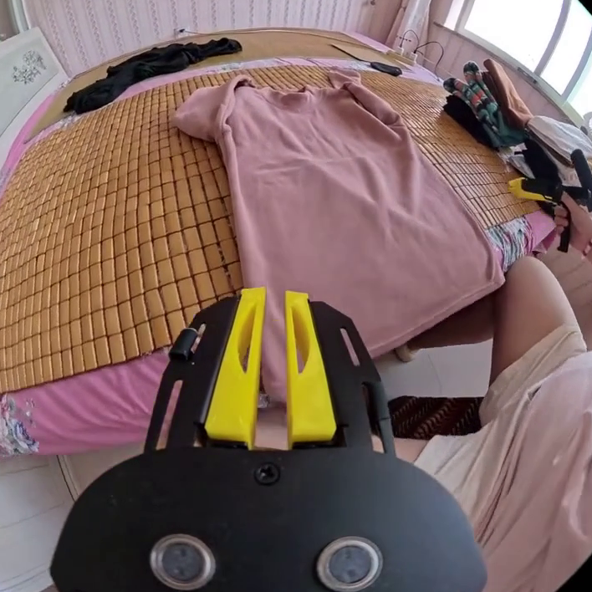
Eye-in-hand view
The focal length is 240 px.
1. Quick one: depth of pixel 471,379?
943 millimetres
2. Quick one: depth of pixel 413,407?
578 millimetres
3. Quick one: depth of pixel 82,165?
393 millimetres
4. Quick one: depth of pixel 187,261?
339 millimetres
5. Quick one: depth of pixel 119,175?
388 millimetres
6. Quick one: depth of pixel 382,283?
368 millimetres
